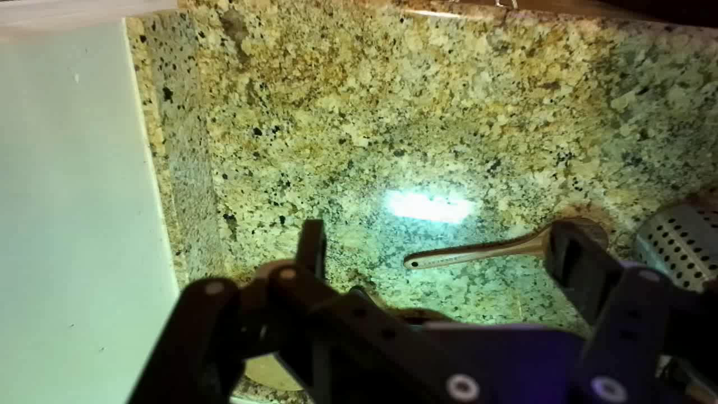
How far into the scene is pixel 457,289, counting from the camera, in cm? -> 65.3 centimetres
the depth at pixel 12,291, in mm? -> 352 millimetres
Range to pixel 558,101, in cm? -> 48.6 centimetres
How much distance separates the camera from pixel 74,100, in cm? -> 38.4 centimetres
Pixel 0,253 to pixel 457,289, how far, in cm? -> 55.6 centimetres
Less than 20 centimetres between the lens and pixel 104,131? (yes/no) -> no
